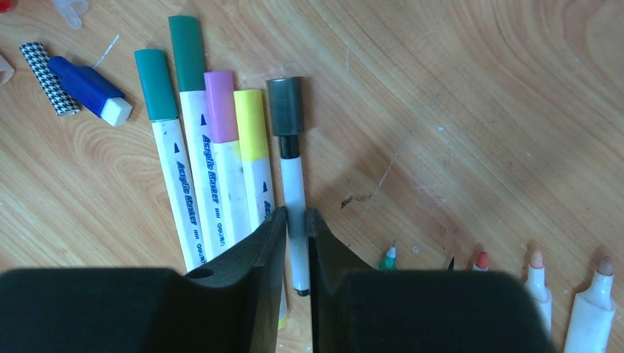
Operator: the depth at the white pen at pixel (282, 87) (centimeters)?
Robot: 12.5
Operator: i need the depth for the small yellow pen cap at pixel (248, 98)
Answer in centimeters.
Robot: 13.3
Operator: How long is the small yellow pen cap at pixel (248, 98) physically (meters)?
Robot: 0.030
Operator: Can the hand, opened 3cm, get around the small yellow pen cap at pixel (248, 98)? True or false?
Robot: True.
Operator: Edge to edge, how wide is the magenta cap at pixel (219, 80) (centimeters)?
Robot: 1.1
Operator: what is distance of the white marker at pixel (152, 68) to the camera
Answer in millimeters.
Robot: 139
